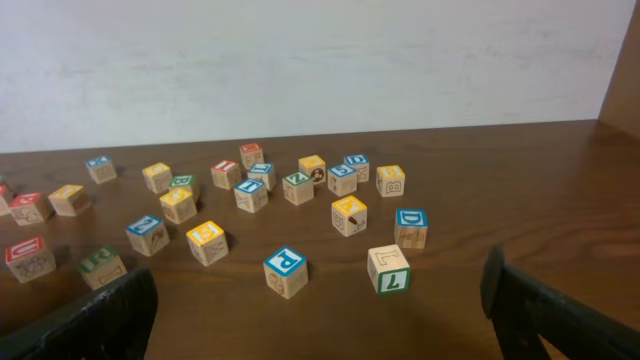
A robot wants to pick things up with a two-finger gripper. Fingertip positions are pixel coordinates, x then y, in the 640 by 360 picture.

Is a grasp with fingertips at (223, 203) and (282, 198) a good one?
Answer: Yes

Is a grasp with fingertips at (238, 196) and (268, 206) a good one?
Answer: Yes

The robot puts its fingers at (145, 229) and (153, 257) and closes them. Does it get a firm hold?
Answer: Yes

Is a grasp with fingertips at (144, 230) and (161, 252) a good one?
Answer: Yes

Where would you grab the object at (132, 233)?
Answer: [[132, 259], [166, 226]]

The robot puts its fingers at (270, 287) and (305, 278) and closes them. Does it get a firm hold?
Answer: No

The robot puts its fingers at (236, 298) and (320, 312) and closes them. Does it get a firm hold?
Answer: No

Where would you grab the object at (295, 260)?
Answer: [[254, 290], [320, 276]]

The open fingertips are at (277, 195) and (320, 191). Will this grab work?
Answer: Yes

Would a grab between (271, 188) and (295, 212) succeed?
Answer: No

